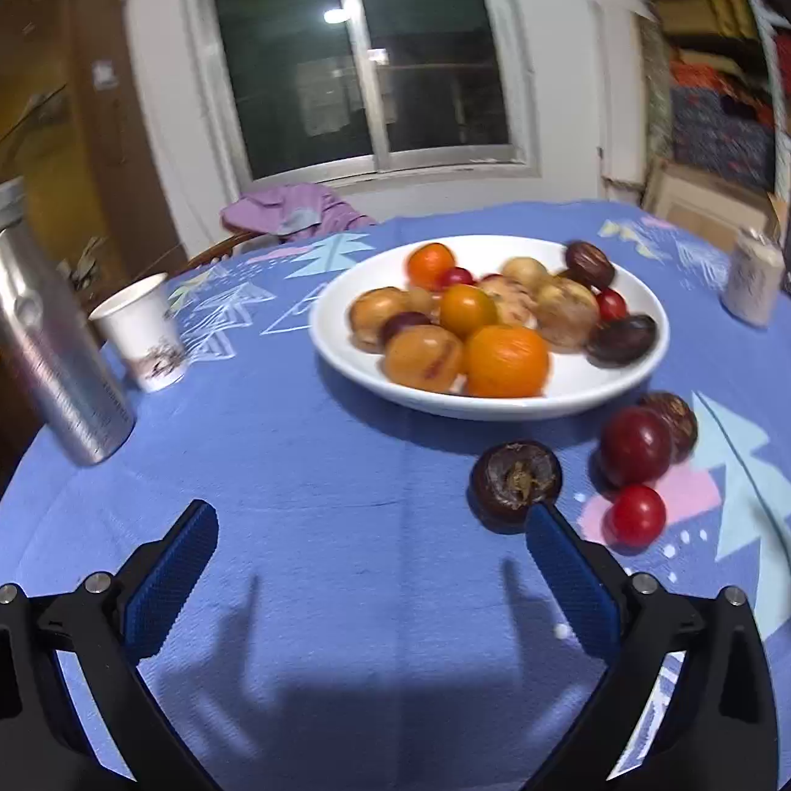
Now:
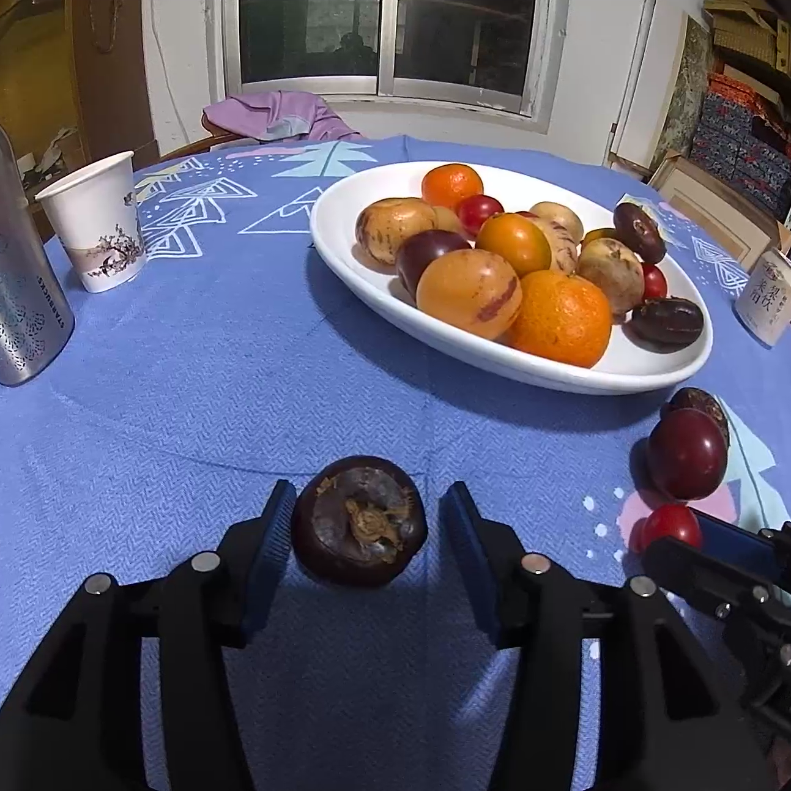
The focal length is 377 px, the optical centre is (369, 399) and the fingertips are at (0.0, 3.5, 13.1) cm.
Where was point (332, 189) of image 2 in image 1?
[328, 289]
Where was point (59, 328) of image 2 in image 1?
[123, 421]
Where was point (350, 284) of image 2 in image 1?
[337, 368]
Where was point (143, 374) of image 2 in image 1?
[194, 452]
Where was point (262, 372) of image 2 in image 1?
[284, 442]
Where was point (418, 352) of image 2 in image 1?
[400, 412]
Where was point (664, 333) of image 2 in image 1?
[618, 350]
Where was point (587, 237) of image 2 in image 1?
[544, 283]
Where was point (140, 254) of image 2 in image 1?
[183, 359]
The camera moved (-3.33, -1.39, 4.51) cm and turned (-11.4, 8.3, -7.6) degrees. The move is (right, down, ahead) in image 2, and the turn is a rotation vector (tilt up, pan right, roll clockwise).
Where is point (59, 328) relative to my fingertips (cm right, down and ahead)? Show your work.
Same point in image 1: (123, 421)
Lens distortion: too large to triangulate
Depth by eye: about 16.5 cm
Right of the camera: about -18.6 cm
Down from the camera: about -4.3 cm
From the fingertips = (right, down, depth) - fingertips = (-18.6, -4.3, 16.5) - (0.0, 3.5, 13.1) = (-18.6, -7.8, 3.4) cm
Between the fingers? no
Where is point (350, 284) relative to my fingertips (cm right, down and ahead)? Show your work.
Same point in image 1: (337, 368)
Lens distortion: small
Corrected for the turn = (337, 368) rotated by (11.4, -8.3, 7.6) degrees = (288, 281)
Parallax in x = 288 - 350 = -62 px
Pixels from centre = 288 - 369 = -81 px
Depth = (focal length * move right - pixels from centre * move ahead) / parallax = (377 * (-3.33) - (-81) * 4.51) / (-62) = (-1255.41 - (-365.31)) / (-62) = -890.1 / (-62) = 14.4 cm
Right of the camera: about -0.8 cm
Down from the camera: about -4.6 cm
From the fingertips = (right, down, depth) - fingertips = (-0.8, -4.6, 14.4) - (0.0, 3.5, 13.1) = (-0.8, -8.1, 1.3) cm
Between the fingers? no
